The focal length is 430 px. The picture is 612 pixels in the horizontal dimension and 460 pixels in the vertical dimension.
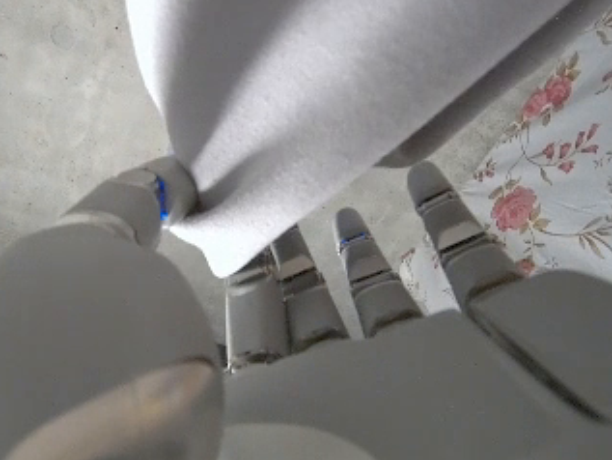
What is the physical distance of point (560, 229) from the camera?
746 mm

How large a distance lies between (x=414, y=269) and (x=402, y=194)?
20.4 cm

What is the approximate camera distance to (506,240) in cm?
82.7

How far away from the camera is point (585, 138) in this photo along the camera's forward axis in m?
0.772

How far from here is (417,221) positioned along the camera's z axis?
1200mm

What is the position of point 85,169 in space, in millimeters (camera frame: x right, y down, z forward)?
(-541, -138, 973)

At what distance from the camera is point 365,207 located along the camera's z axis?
45.67 inches

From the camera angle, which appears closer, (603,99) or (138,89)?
(603,99)

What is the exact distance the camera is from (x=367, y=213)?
45.99 inches

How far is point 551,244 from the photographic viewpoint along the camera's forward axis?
2.465 ft

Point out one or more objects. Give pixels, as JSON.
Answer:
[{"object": "cloth", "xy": [394, 8]}]

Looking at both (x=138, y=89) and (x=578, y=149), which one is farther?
(x=138, y=89)

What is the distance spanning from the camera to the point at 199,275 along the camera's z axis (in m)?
1.209

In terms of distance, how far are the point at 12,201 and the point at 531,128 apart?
1.167m

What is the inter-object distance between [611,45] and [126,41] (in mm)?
851

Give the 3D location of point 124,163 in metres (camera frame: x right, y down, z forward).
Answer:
(-0.443, -0.149, 0.981)

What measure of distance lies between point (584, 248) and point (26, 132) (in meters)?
1.082
